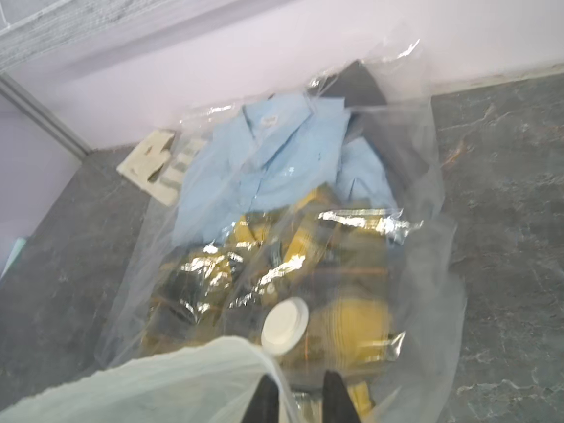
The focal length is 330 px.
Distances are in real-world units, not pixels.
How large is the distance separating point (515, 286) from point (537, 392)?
84 mm

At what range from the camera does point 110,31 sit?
2.037ft

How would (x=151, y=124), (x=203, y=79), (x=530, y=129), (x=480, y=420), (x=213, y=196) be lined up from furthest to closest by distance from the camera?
1. (x=151, y=124)
2. (x=203, y=79)
3. (x=213, y=196)
4. (x=530, y=129)
5. (x=480, y=420)

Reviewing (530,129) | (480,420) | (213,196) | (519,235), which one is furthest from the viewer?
(213,196)

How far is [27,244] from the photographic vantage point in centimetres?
77.7

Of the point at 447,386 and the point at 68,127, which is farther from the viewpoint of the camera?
the point at 68,127

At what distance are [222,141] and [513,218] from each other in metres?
0.425

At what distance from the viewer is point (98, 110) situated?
0.800 meters

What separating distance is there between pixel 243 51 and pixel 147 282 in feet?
1.279

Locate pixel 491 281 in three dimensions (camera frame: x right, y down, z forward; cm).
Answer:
(20.3, 6.3, 31.1)

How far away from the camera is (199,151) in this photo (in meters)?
0.601

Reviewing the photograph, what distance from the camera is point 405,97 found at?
492mm

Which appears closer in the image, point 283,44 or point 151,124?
point 283,44

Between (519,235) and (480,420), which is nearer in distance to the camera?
(480,420)

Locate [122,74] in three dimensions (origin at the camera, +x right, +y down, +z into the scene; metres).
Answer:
(-0.329, -0.265, 0.692)

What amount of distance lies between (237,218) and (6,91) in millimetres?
730

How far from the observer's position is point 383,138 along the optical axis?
42.5cm

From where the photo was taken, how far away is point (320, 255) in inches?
13.86

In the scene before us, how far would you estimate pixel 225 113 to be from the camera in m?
0.656

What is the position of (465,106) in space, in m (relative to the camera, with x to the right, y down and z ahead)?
(0.248, -0.132, 0.434)

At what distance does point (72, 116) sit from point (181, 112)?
332mm

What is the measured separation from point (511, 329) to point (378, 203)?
0.165 m

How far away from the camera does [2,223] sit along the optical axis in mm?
797
